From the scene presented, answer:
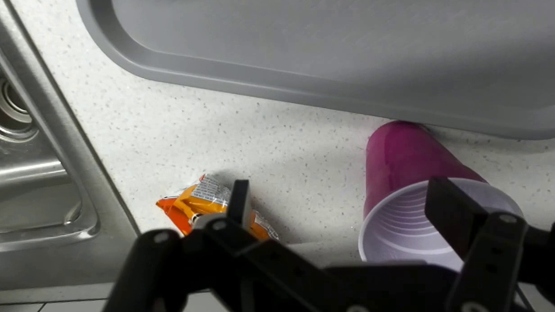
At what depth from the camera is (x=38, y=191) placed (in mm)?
489

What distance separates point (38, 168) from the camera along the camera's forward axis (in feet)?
1.630

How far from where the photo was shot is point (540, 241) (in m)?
0.108

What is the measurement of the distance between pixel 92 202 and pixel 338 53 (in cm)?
30.8

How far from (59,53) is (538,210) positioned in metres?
0.461

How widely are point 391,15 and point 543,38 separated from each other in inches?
4.33

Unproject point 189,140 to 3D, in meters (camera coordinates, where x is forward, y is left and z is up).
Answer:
(0.316, 0.085, 0.015)

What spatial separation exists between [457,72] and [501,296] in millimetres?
226

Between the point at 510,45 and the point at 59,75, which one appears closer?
the point at 510,45

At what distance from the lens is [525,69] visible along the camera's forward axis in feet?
0.818

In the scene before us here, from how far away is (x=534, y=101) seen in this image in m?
0.260

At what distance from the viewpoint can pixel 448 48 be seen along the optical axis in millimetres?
248

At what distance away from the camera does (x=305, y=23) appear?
0.250 metres

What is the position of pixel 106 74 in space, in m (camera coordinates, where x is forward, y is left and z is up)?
(0.291, 0.153, 0.073)

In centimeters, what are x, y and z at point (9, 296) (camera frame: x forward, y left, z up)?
(48.5, 39.6, -20.7)

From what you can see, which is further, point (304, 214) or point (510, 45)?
point (304, 214)

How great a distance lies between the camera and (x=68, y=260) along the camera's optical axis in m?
0.425

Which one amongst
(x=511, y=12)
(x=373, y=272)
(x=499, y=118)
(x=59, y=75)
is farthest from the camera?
(x=59, y=75)

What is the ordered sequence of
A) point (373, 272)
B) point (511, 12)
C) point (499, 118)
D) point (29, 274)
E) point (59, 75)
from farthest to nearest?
point (29, 274) > point (59, 75) > point (499, 118) > point (511, 12) > point (373, 272)

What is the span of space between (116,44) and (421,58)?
0.241m

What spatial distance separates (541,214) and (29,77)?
49.6 cm

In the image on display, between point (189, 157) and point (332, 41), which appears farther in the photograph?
point (189, 157)

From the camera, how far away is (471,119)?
0.860ft
